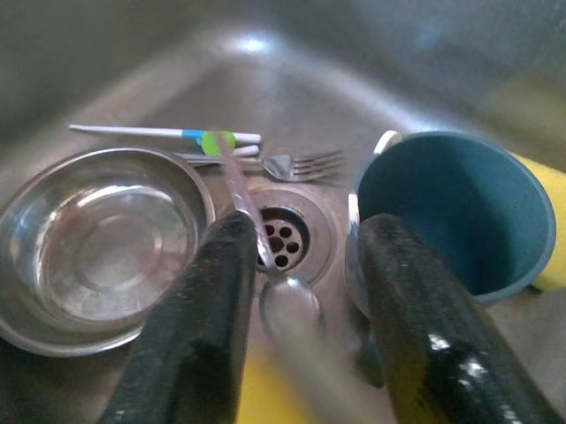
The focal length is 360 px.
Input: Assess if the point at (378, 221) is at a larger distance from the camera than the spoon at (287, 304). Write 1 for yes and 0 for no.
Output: 0
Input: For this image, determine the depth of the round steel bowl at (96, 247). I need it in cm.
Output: 24.3
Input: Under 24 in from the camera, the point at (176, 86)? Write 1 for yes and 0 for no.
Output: 1
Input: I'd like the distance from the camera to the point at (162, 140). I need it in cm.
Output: 29.1
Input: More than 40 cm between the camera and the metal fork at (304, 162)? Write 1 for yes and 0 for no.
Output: 0
